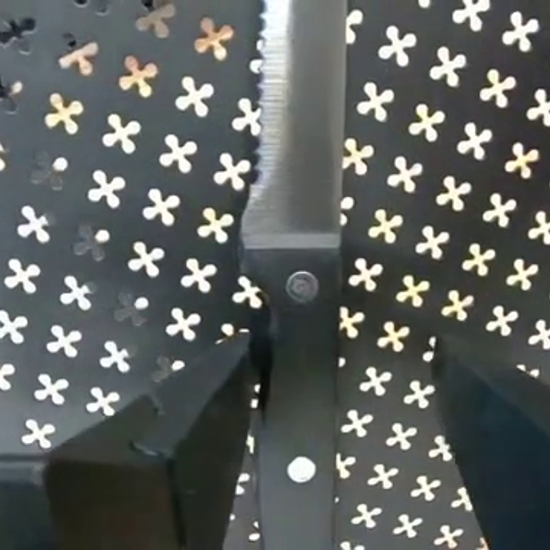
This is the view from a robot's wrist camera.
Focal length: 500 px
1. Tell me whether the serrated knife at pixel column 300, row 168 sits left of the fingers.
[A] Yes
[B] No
[A] Yes
